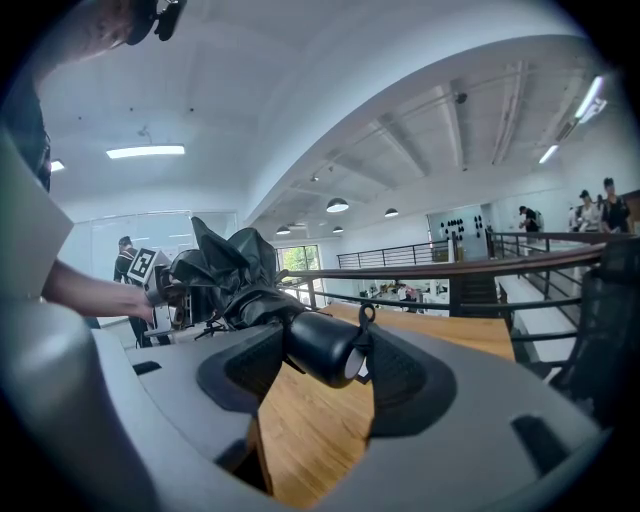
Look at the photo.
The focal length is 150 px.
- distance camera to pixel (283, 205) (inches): 232.8
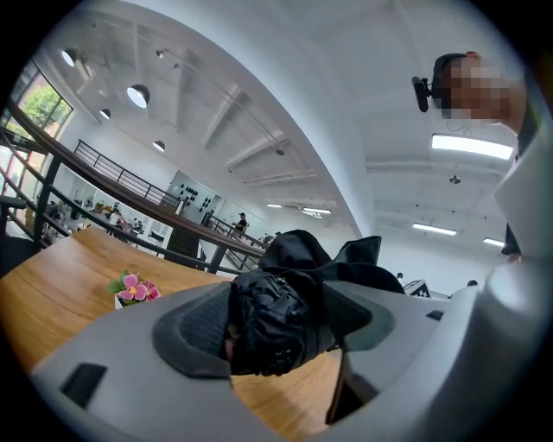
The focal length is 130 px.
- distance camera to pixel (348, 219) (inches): 95.5
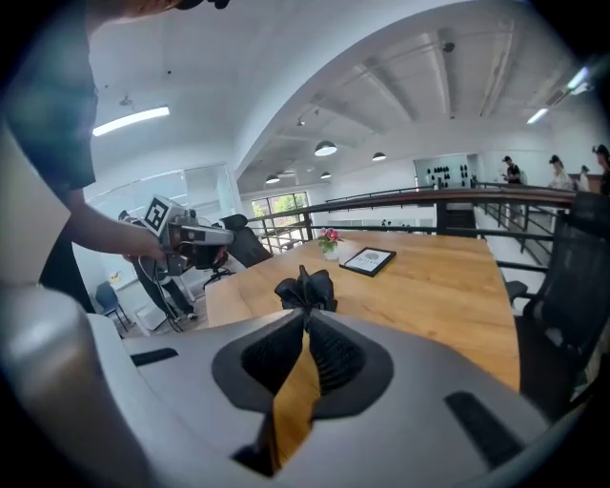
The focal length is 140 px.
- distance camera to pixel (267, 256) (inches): 60.7
